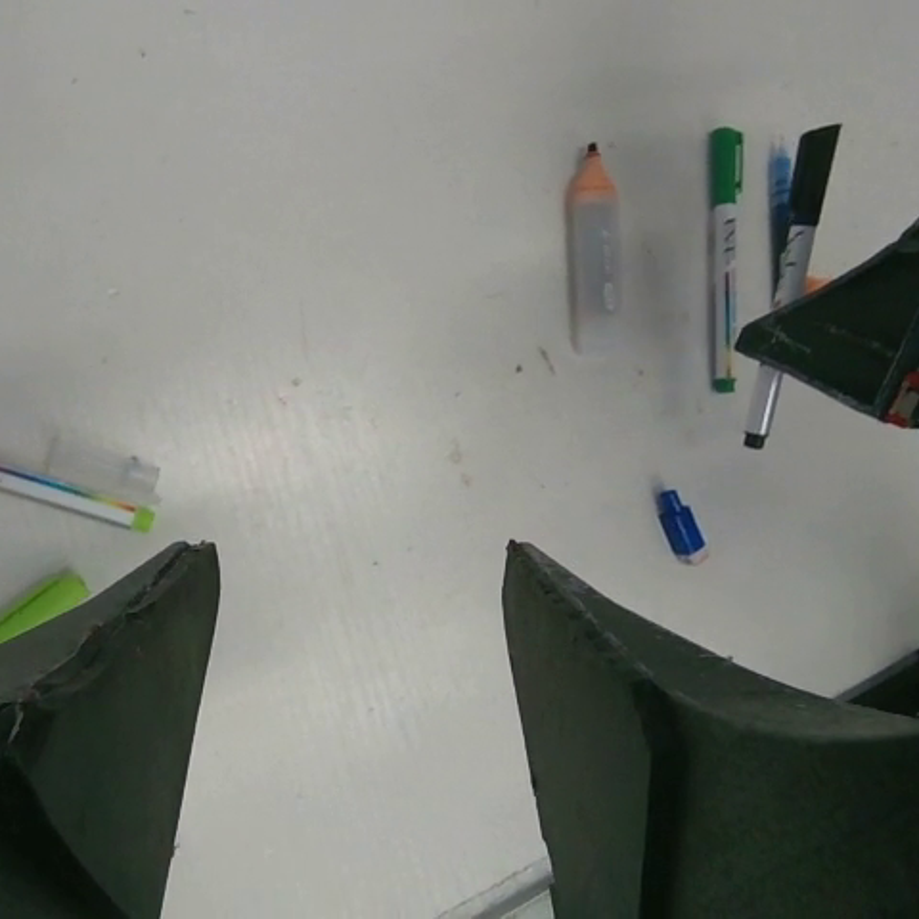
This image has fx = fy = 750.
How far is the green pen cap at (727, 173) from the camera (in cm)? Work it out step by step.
Physical span ~ 3.9 cm
Endpoints: (727, 127), (727, 201)
Span in the image = 201 - 127 = 74 px
Distance = focal length * physical span / span in the image = 750 * 3.9 / 74 = 39.5 cm
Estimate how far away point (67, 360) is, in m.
0.289
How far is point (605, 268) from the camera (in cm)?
35.9
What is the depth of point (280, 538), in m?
0.318
